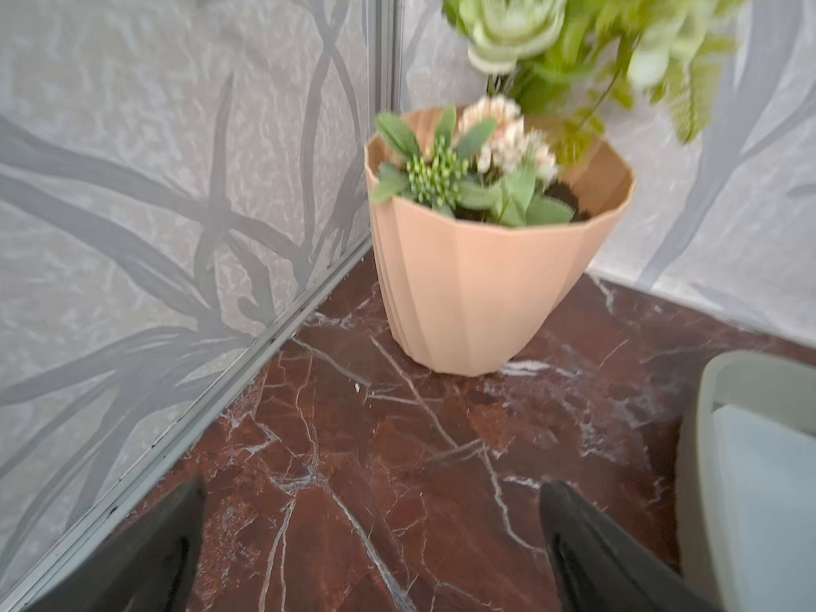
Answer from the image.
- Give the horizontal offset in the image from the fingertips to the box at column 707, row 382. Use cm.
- 26.7 cm right
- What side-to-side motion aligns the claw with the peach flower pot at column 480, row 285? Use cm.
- 7.7 cm right
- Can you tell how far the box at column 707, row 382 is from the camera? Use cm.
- 27.0 cm
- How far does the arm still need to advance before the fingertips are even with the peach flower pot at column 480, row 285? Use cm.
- 15.4 cm
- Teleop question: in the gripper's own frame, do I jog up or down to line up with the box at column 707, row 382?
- down
